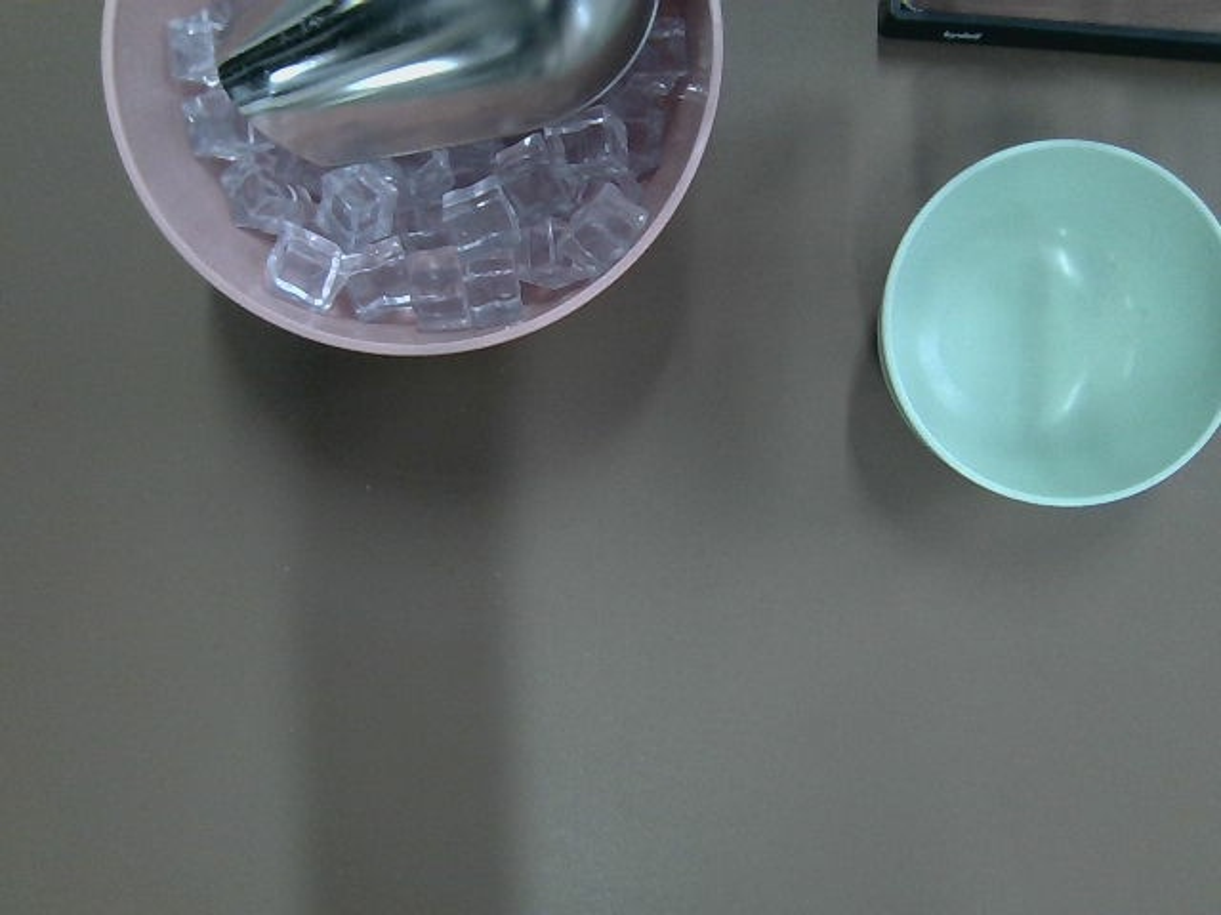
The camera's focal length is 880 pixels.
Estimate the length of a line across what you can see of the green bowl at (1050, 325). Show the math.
True size ≈ 13.6 cm
Edge pixels: (1050, 142), (1050, 504)
Apparent size = 504 - 142 = 362 px
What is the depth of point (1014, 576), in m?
0.384
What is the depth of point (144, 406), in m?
0.382
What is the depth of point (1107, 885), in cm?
38.3
